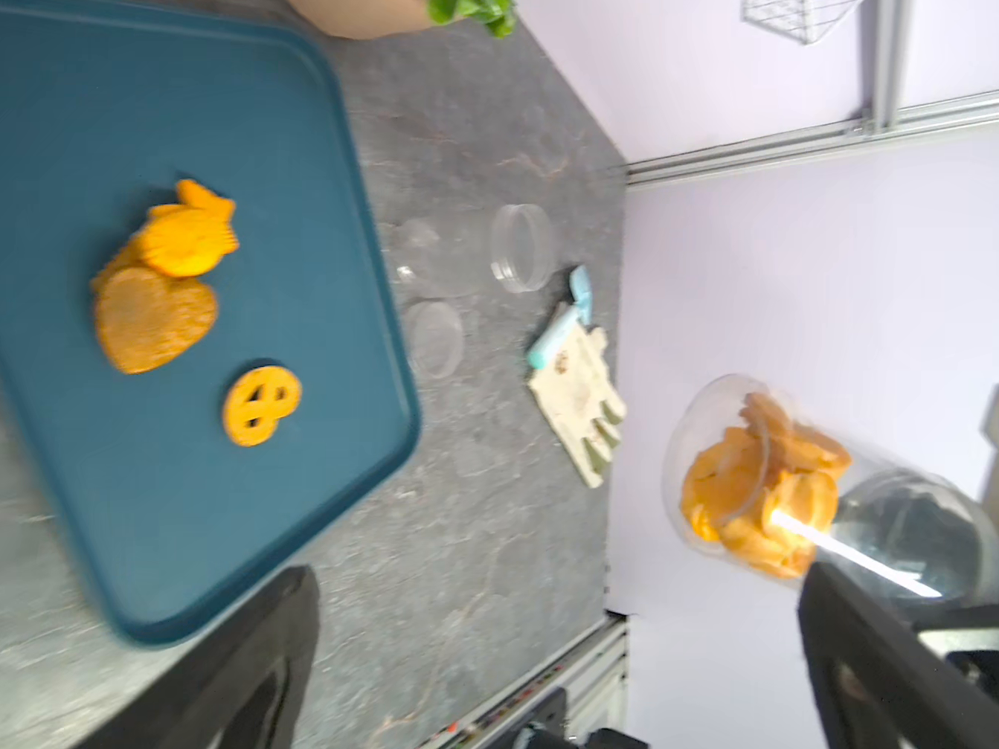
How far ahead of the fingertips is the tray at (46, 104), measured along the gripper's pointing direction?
around 18.5 centimetres

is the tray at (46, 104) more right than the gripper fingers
no

